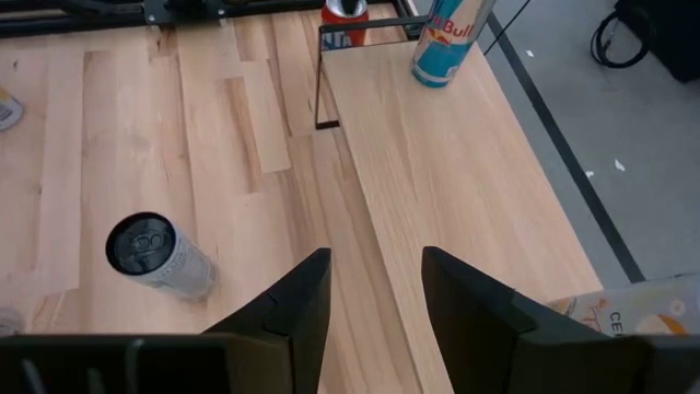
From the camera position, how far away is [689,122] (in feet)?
5.864

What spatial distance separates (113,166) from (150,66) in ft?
0.583

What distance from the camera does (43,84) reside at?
0.515 m

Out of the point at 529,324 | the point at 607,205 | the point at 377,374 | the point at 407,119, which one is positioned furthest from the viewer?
the point at 607,205

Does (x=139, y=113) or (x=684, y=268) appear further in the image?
(x=684, y=268)

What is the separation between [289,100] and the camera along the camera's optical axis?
0.553 m

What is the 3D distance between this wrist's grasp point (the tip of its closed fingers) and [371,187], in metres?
0.239

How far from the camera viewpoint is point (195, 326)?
41.4cm

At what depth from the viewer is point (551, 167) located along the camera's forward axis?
5.203 ft

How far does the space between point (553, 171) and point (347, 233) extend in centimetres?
144.5

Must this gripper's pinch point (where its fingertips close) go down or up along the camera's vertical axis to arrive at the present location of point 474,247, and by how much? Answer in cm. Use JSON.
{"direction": "down", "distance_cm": 2.6}

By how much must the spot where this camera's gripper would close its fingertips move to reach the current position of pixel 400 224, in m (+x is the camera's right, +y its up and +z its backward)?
(0.039, -0.005, -0.226)

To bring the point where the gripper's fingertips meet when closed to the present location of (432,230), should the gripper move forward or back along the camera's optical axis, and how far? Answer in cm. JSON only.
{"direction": "forward", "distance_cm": 22.7}

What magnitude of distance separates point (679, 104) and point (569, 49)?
0.618 meters

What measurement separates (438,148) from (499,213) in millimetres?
90

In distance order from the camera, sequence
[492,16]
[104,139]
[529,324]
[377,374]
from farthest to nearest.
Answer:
[492,16]
[104,139]
[377,374]
[529,324]

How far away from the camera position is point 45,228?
0.437 metres

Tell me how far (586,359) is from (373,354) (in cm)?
41.4

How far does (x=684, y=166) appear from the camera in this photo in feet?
5.487

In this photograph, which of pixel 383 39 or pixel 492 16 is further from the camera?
pixel 492 16

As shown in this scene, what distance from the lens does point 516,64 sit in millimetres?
1820

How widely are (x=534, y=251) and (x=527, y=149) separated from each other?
0.374 feet

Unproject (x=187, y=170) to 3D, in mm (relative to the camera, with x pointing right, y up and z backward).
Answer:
(-221, 41, -488)

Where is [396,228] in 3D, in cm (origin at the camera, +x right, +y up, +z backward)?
(4.5, -2.6, -33.3)

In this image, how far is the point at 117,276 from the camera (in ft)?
1.394

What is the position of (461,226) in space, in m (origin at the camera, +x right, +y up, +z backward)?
(0.108, -0.025, -0.341)

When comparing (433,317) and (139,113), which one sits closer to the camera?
(433,317)
